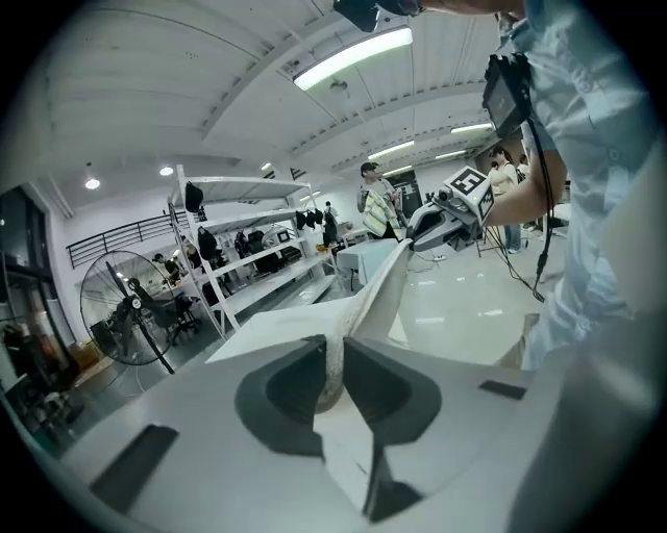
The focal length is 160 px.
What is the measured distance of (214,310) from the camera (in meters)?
1.446

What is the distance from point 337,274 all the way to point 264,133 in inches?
109.74

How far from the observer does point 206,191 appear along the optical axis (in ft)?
4.238

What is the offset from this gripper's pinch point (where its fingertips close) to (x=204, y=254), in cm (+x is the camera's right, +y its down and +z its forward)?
(-101.2, -12.5, 92.8)

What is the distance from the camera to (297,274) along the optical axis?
6.575 ft

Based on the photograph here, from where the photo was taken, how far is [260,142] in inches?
88.11

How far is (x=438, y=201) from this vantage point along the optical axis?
0.894 ft

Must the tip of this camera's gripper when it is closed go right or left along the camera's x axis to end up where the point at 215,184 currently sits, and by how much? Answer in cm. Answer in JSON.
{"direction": "left", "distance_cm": 116.5}

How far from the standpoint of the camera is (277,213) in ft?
6.080

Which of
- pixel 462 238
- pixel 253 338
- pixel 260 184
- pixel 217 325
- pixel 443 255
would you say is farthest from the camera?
pixel 443 255

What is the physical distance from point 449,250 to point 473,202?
10.530 ft

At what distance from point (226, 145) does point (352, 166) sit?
147.94 inches

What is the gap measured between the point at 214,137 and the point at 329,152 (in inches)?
111.23

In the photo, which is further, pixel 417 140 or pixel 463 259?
pixel 417 140

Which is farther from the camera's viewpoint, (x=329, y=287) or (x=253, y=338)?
(x=329, y=287)

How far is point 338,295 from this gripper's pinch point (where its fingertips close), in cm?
241.6

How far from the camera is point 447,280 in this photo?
72.24 inches

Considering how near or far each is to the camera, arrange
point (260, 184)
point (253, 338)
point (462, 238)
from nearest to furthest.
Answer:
point (462, 238), point (253, 338), point (260, 184)

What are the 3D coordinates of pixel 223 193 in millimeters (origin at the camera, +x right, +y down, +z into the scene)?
(-1285, -834, 1548)

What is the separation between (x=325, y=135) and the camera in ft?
8.445

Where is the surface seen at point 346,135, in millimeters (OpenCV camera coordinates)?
(309, -2852, 2930)

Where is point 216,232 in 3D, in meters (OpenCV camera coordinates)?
(-1.360, -0.364, 1.581)

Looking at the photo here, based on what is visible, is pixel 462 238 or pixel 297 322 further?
pixel 297 322

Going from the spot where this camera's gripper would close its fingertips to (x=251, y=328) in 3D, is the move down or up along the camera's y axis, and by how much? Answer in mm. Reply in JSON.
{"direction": "down", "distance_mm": 242}

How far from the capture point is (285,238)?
6.985ft

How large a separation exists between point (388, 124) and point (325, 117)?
62.41 inches

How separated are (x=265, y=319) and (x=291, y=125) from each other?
2950 millimetres
